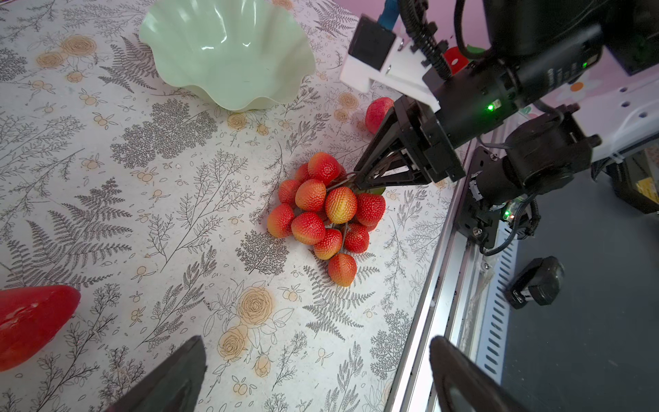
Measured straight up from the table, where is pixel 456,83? Approx. 0.190 metres.
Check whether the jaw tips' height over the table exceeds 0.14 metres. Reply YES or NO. YES.
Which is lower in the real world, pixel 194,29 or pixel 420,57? Pixel 194,29.
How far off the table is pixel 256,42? Approx. 0.033 metres.
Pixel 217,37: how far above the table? Approx. 0.029 metres.
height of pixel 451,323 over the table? Approx. 0.000 metres.
